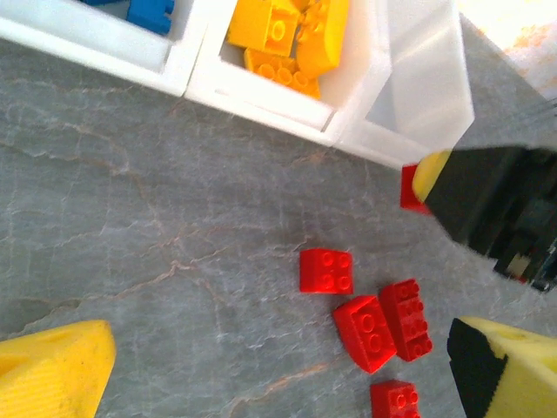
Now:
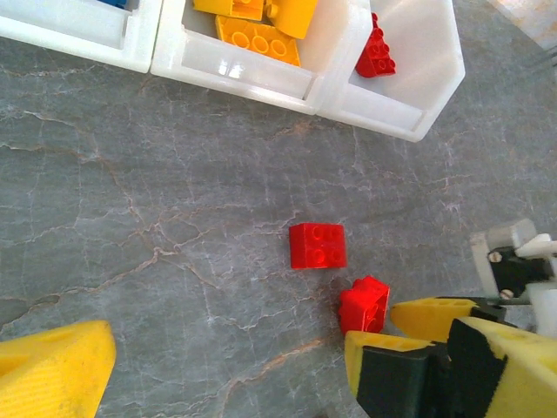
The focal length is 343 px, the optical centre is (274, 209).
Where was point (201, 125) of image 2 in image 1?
[224, 148]
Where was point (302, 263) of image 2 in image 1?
[311, 287]
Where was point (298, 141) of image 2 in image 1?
[313, 170]
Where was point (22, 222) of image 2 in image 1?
[53, 227]
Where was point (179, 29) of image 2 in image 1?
[216, 59]
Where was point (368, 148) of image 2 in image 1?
[378, 181]
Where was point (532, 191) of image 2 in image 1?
hidden
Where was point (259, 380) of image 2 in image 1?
[262, 400]
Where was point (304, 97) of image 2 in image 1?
[323, 129]
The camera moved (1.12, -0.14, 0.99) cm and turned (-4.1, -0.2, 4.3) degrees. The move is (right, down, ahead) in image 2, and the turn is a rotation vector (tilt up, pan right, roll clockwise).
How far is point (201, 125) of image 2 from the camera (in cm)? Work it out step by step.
Match in image 1: (224, 148)
Lens distortion: small
With the camera's turn undone = (224, 148) rotated by (4.1, 0.2, -4.3) degrees = (219, 126)
Shift in x = 219 - 201 = 18 px
Pixels from centre = 219 - 274 = -55 px
Depth = (focal length × move right - pixels from centre × move ahead) / shift = (343 × 1.12 - (-55) × 0.99) / 18 = (384.16 - (-54.45)) / 18 = 438.61 / 18 = 24.4 cm
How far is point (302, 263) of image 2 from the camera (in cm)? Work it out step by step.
Match in image 1: (311, 287)
Lens distortion: small
With the camera's turn undone = (311, 287) rotated by (4.1, 0.2, -4.3) degrees = (316, 259)
Shift in x = 316 - 302 = 14 px
Pixels from centre = 316 - 274 = 42 px
Depth = (focal length × move right - pixels from centre × move ahead) / shift = (343 × 1.12 - 42 × 0.99) / 14 = (384.16 - 41.58) / 14 = 342.58 / 14 = 24.5 cm
